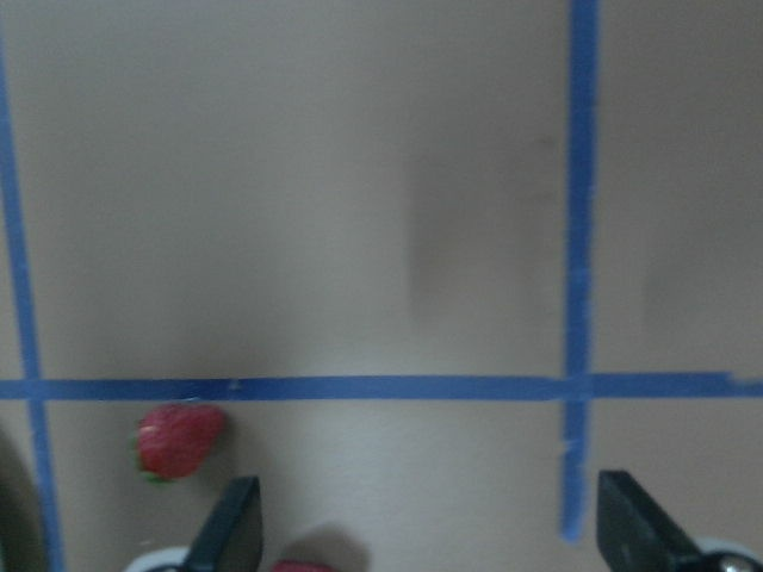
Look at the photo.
How far does the hand have to reach forward to get level with the strawberry located at (179,434)?

Around 2.9 inches to go.

Say whether the arm needs to shift left or right to align with the strawberry located at (179,434).

Left, as far as I can tell.

